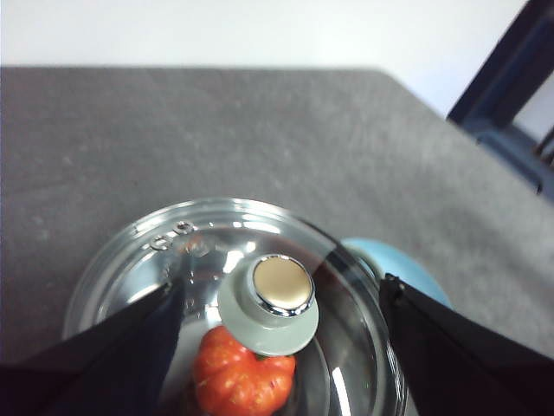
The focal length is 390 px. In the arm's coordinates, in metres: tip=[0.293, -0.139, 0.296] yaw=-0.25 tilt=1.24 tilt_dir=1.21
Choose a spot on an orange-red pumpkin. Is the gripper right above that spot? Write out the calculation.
Orange-red pumpkin: at (243, 377)
Spot straight below the gripper: below the image
Gap right in the image ≈ 0.025 m
Gap up in the image ≈ 0.059 m
Image right, in the arm's axes = (cos(yaw), sin(yaw)) = (cos(-0.25), sin(-0.25)) = (0.969, -0.247)
Image up, in the arm's axes = (-sin(yaw), cos(yaw)) = (0.247, 0.969)
Move = gap right × image right + gap up × image up = 0.025 × (0.969, -0.247) + 0.059 × (0.247, 0.969) = (0.039, 0.051) m
New position = tip + move = (0.293, -0.139) + (0.039, 0.051) = (0.332, -0.088) m
Length of the move = √(0.039² + 0.051²) = 0.064 m
Lined up (within 0.02 m)? 0.064 ≥ 0.02, so no
